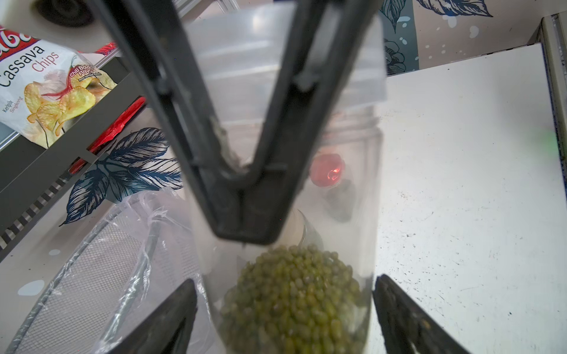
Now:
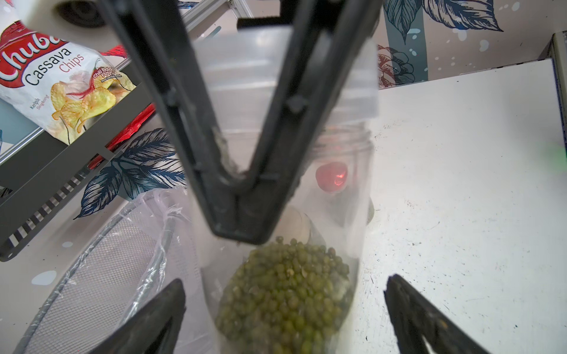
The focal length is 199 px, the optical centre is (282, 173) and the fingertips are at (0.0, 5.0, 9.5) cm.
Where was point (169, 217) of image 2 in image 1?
[153, 221]
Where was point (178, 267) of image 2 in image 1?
[165, 273]
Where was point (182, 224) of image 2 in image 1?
[167, 228]
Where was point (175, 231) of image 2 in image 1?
[160, 235]
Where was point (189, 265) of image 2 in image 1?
[177, 270]
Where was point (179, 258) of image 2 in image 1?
[166, 263]
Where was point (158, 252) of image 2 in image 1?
[141, 259]
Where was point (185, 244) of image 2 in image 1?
[172, 248]
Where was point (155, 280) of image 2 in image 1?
[139, 288]
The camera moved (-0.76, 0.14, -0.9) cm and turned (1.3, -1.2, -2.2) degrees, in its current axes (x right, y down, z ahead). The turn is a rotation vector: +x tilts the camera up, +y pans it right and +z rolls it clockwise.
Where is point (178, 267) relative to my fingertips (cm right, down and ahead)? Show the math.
Same point in image 1: (165, 273)
Lens distortion: small, but non-square pixels can throw off triangulation
Estimated depth ~ 20.1 cm
Right of the camera ~ -10.5 cm
Down from the camera ~ 9.0 cm
Offset = (right, down, depth) - fingertips = (-10.5, 9.0, 20.1) - (0.0, 5.0, 9.5) = (-10.5, 4.0, 10.6) cm
Between the fingers? no
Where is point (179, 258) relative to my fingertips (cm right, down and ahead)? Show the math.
Same point in image 1: (166, 263)
Lens distortion: small
With the camera's turn undone = (166, 263) rotated by (-1.3, 1.2, 2.2) degrees = (167, 263)
Parallax in x = 167 - 179 = -12 px
Pixels from centre = 167 - 282 = -115 px
Depth = (focal length * move right - pixels from centre * move ahead) / parallax = (199 * (-0.76) - (-115) * (-0.9)) / (-12) = (-151.24 - 103.5) / (-12) = -254.74 / (-12) = 21.2 cm
Right of the camera ~ -10.9 cm
Down from the camera ~ 8.5 cm
Offset = (right, down, depth) - fingertips = (-10.9, 8.5, 21.2) - (0.0, 5.0, 9.5) = (-10.9, 3.5, 11.7) cm
Between the fingers? no
